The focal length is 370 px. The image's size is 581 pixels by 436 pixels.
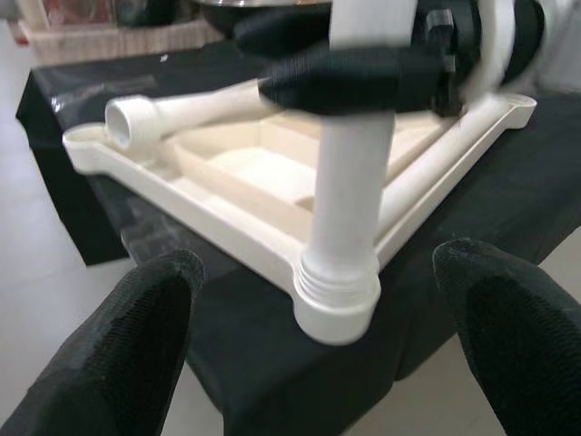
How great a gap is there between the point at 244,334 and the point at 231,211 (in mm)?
133

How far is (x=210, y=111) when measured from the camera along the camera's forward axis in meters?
0.441

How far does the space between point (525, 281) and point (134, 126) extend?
0.397 meters

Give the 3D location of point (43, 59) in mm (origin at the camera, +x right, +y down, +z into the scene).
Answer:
(-702, -433, 1001)

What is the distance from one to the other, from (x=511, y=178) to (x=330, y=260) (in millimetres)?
313

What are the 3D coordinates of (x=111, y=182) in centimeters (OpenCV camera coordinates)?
(-20.7, -3.9, 40.4)

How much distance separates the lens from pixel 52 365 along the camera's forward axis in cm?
5.9

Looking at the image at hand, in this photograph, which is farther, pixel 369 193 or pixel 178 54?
pixel 178 54

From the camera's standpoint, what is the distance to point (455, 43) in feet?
0.505

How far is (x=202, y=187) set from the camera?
0.379m

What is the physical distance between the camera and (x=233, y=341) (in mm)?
239

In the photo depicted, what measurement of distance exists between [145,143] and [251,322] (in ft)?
0.843

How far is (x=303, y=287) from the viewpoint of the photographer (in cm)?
24.6

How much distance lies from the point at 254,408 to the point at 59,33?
46.82 inches

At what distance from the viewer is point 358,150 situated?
18.1cm

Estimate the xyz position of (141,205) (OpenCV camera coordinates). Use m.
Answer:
(-0.157, -0.012, 0.368)

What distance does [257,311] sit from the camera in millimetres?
259

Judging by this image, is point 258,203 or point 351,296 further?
point 258,203

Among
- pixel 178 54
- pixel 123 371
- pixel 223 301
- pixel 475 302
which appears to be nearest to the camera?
pixel 123 371

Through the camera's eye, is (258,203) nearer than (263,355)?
No

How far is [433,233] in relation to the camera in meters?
0.339

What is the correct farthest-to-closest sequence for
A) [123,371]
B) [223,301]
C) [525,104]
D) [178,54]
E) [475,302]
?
[178,54] → [525,104] → [223,301] → [475,302] → [123,371]

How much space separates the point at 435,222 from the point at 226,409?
24.5 cm
